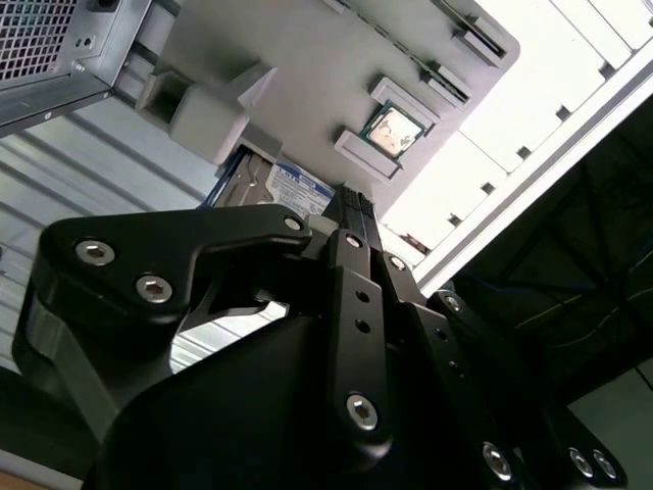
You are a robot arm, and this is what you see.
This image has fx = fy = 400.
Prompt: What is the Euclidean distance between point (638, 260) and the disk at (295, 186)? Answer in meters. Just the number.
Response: 1.474

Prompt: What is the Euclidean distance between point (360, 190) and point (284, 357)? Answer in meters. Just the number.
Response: 0.280

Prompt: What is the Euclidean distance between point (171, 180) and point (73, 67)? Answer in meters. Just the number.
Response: 0.111

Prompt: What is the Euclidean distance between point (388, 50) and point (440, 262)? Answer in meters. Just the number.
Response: 0.199

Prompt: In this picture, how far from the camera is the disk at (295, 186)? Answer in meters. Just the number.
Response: 0.296

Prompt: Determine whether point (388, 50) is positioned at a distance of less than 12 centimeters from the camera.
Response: no

